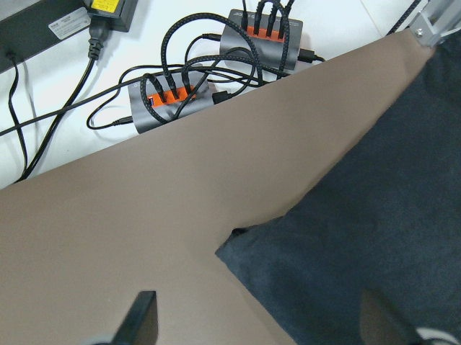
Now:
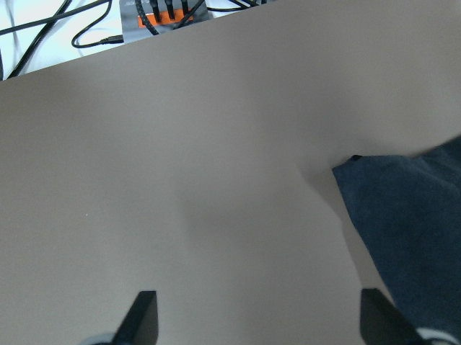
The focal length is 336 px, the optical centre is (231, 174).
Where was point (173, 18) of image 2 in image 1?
[177, 97]
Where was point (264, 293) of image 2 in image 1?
out of view
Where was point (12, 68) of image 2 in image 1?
[35, 151]
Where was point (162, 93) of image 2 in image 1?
[170, 180]
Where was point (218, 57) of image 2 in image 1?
[220, 141]
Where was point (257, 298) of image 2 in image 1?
out of view
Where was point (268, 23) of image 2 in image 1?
[267, 102]
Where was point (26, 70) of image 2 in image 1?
[47, 155]
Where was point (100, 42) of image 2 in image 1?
[112, 124]
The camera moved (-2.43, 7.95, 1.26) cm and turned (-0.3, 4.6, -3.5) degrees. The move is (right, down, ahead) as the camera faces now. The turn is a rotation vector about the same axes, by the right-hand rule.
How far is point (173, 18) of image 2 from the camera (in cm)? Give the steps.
Match in image 1: (177, 97)
Lens distortion: small
With the camera's turn undone = (177, 97) rotated by (0.3, -4.6, 3.5) degrees = (154, 90)
Shift in y = 90 - 18 = 72 px
Pixels from centre = 90 - 174 = -84 px
Depth = (focal length · move down - pixels from centre · move ahead) / shift = (336 · 7.95 - (-84) · 1.26) / 72 = (2671.2 - (-105.84)) / 72 = 2777.04 / 72 = 38.6 cm
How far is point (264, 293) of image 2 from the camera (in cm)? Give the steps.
Match in image 1: out of view, so can't triangulate
Estimated depth ≈ 27.1 cm
